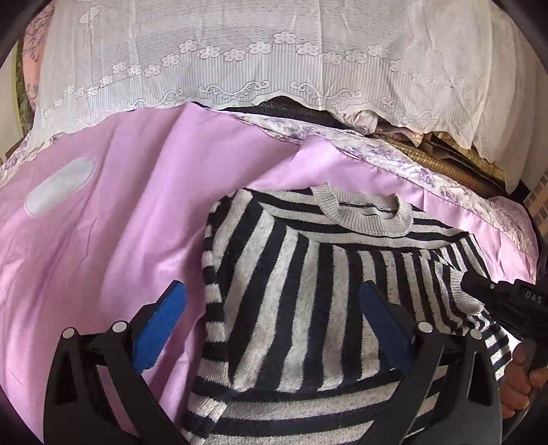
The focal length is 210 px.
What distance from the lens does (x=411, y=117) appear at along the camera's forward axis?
0.390 meters

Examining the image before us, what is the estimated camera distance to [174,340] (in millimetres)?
120

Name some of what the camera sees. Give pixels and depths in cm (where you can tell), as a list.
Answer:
- pink sheet [120,212]: 18.7 cm
- white lace cover [257,62]
- small black-and-grey striped sweater [308,274]: 17.4 cm
- woven mat [428,160]: 44.8 cm

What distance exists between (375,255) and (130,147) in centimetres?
39.1

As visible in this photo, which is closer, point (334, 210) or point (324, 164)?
point (334, 210)

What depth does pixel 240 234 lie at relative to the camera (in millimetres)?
165

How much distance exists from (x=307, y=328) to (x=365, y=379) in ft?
0.215

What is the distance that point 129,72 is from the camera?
36.0cm

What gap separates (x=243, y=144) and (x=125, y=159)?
193mm

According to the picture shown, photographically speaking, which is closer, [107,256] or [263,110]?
[107,256]

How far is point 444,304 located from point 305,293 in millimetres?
164

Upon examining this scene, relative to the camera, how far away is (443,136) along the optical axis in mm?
404

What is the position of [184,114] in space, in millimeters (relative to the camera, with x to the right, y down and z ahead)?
(-160, -200, 323)

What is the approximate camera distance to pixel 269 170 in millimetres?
265

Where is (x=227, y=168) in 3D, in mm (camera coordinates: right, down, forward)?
(-61, -76, 275)

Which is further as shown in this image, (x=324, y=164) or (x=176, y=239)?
(x=324, y=164)

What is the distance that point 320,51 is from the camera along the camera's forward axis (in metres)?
0.360

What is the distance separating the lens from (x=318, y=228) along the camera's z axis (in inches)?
9.09
